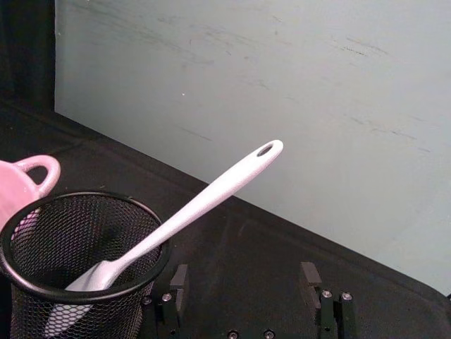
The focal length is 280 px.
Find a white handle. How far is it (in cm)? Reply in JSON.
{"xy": [249, 166], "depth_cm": 15.6}
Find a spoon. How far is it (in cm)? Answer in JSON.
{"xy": [99, 278], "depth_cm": 17.9}
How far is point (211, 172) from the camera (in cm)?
79.9
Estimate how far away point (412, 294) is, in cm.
36.6
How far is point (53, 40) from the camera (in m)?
0.770
